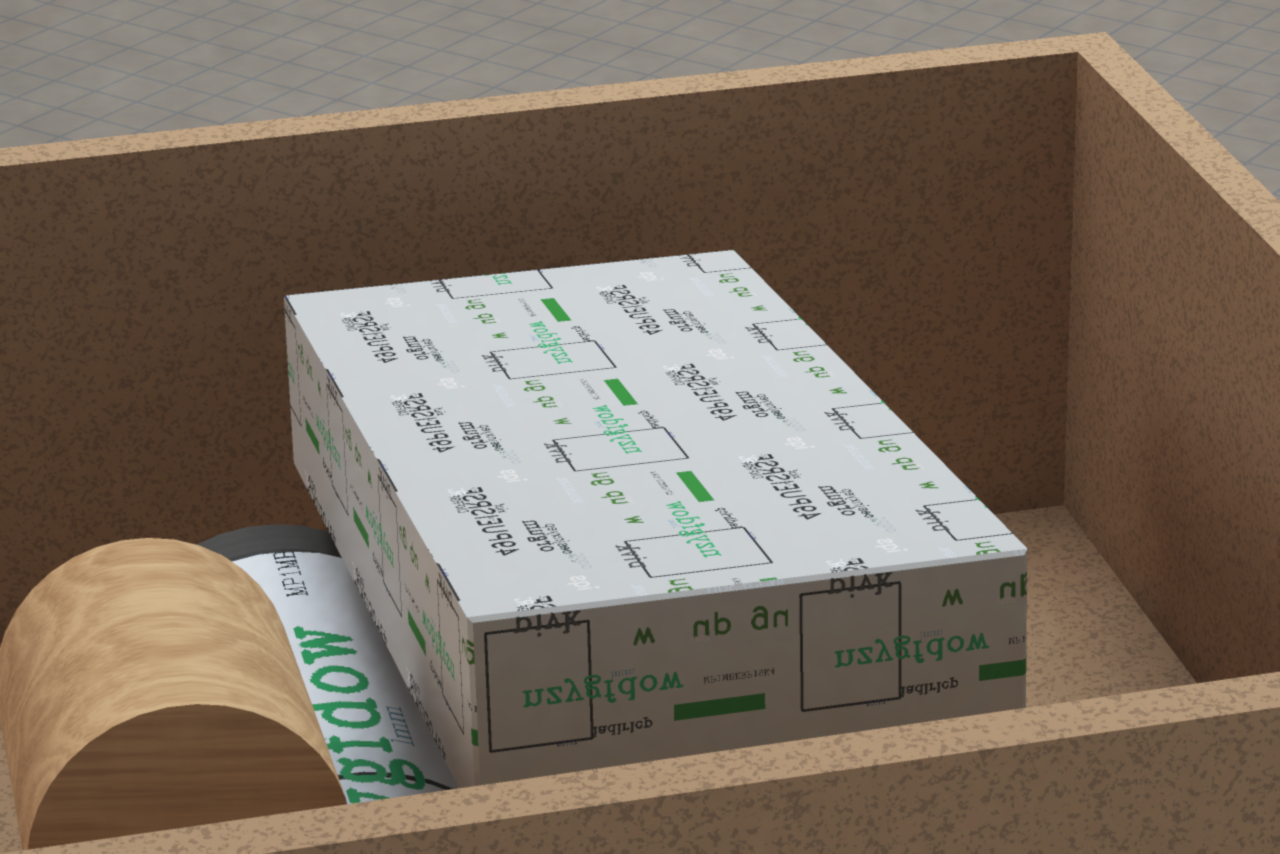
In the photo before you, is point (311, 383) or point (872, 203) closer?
point (311, 383)

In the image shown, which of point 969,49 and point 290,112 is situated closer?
point 969,49

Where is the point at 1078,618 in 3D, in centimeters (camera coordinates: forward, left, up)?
(87.2, -10.1, -4.4)

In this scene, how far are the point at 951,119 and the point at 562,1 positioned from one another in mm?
2717

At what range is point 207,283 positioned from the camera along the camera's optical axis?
33.28 inches

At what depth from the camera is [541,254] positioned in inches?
33.91

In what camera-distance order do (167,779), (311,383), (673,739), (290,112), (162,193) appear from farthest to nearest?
(290,112), (162,193), (311,383), (673,739), (167,779)

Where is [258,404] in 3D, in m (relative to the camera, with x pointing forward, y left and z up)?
(0.861, 0.086, 0.005)

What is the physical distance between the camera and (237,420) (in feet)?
2.826

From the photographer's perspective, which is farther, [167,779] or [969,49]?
[969,49]

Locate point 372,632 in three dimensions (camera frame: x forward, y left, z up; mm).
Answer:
(733, 52, -40)

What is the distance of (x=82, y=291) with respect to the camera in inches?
33.03

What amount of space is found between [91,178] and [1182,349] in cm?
24.1

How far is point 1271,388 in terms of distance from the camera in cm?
77.8

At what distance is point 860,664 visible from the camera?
2.143ft

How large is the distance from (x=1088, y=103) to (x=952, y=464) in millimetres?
97

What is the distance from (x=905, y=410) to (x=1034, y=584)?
2.05 inches

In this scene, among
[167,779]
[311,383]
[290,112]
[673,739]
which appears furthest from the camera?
[290,112]

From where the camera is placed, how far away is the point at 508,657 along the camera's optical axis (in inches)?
25.04

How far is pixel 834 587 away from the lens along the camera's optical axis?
2.123 ft

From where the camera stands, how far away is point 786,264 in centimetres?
87.7

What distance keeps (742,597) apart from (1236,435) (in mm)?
193

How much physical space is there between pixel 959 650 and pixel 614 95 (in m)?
0.234
